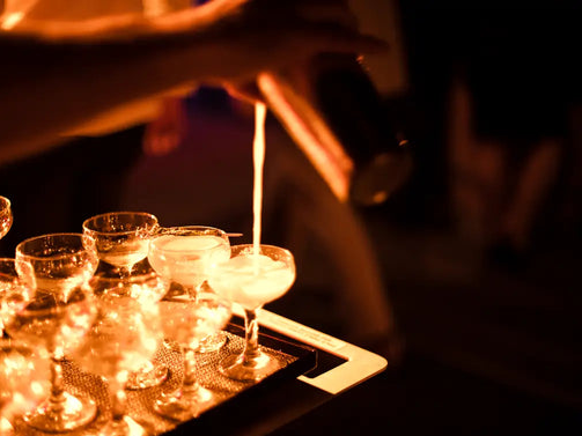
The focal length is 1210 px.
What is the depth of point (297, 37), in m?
0.996
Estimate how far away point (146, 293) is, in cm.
128.3
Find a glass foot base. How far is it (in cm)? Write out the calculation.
Position in the image: (63, 414)
Edges: (26, 421), (96, 406)
Apparent span = sqrt((96 - 26)^2 + (421 - 406)^2) = 72 px
Physical span ≈ 7.0 cm
Depth = focal length * physical span / apparent span = 1210 * 7.0 / 72 = 117.6 cm
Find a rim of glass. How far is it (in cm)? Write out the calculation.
Position in the image: (186, 229)
Edges: (152, 236), (227, 235)
Apparent span = sqrt((227 - 152)^2 + (236 - 235)^2) = 75 px
Physical span ≈ 8.9 cm
Depth = focal length * physical span / apparent span = 1210 * 8.9 / 75 = 143.6 cm
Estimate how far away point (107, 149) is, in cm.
187.9
